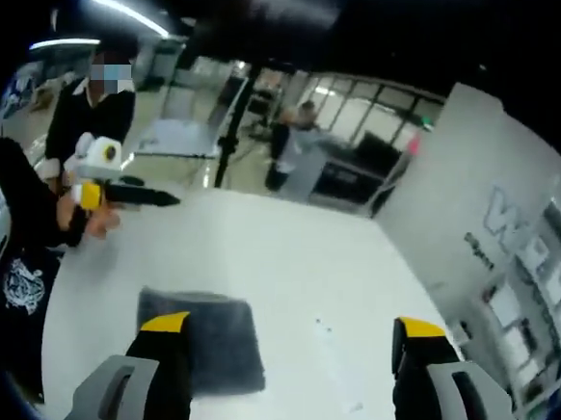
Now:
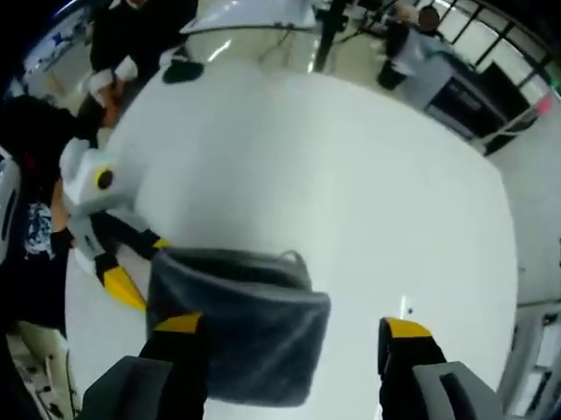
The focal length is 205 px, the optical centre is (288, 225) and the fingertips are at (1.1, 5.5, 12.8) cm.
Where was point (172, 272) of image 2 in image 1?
[154, 293]
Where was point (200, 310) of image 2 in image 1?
[185, 311]
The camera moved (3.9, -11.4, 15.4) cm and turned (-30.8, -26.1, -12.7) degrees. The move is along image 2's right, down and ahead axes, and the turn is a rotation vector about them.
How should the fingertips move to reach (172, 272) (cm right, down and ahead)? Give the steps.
Match in image 1: (154, 293)
Lens distortion: too large to triangulate
Depth ≈ 15.9 cm
Right of the camera ≈ -10.5 cm
Down from the camera ≈ 4.2 cm
Offset = (right, down, depth) - fingertips = (-10.5, 4.2, 15.9) - (1.1, 5.5, 12.8) = (-11.6, -1.3, 3.1) cm
Between the fingers? no
